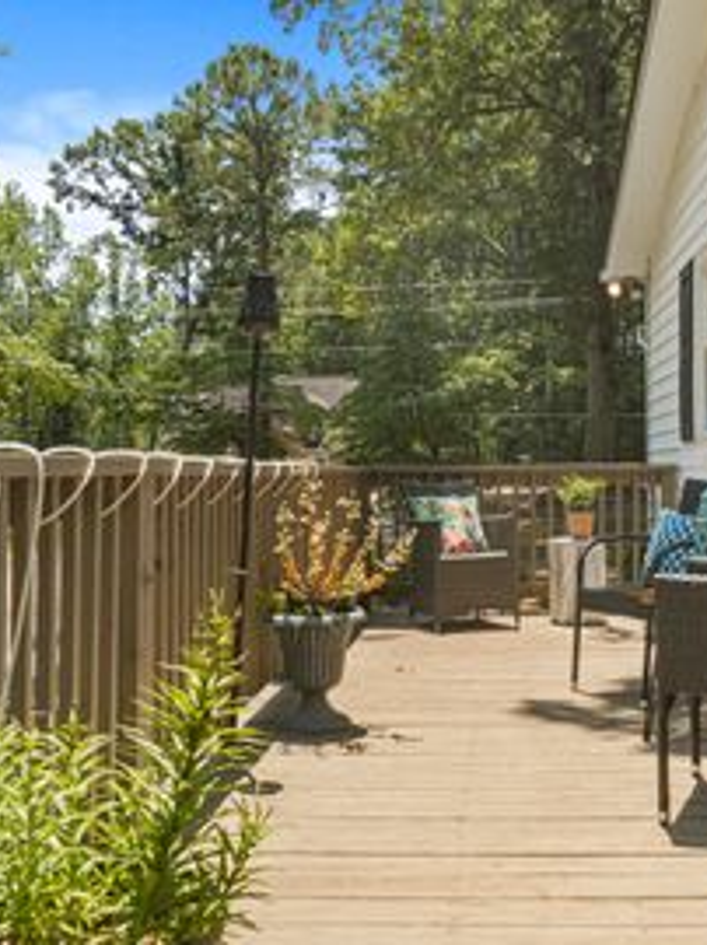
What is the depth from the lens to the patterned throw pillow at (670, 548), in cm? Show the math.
Edge pixels: (670, 509), (670, 574)
Physical span across the view: about 27.7 cm
Span in the image = 574 - 509 = 65 px
Focal length: about 1220 px
Depth = focal length * physical span / span in the image = 1220 * 27.7 / 65 = 519.9 cm
